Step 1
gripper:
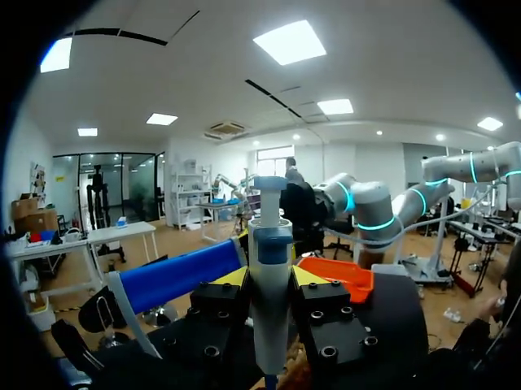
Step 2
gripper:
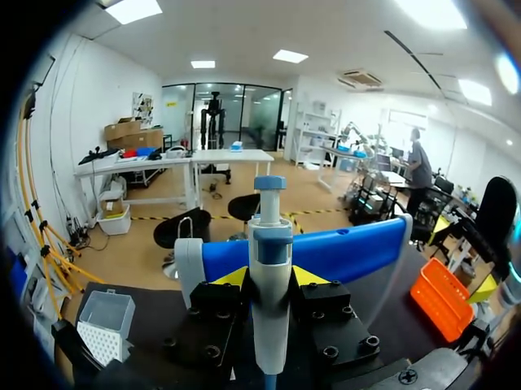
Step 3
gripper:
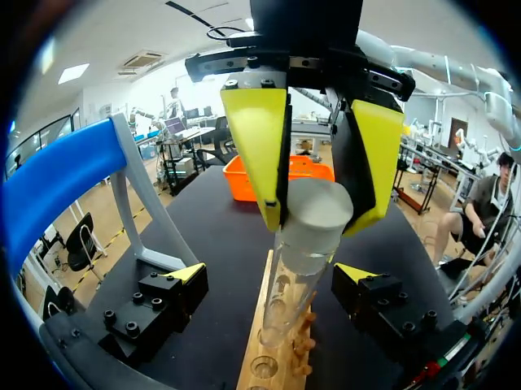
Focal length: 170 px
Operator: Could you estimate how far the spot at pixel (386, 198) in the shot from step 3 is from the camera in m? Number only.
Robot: 0.06
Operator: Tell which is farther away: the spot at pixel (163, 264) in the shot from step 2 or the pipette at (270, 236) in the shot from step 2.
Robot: spot at pixel (163, 264) in the shot from step 2
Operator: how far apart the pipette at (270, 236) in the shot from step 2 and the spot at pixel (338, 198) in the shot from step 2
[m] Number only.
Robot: 2.99
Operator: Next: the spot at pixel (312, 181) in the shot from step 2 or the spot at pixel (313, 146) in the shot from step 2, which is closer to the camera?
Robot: spot at pixel (312, 181) in the shot from step 2
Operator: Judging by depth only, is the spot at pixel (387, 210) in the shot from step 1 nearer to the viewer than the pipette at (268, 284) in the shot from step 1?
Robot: no
